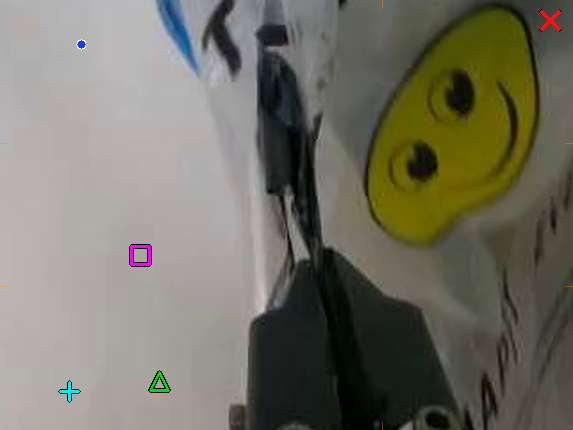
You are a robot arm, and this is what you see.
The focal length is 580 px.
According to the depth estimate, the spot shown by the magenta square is 0.530 meters from the camera.
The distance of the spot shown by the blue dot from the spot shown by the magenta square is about 0.148 meters.
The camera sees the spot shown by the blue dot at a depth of 0.469 meters.
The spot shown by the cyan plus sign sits 0.646 meters from the camera.
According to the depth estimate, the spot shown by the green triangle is 0.583 meters from the camera.
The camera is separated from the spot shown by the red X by 0.321 meters.
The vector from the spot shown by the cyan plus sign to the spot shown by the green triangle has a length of 0.138 meters.
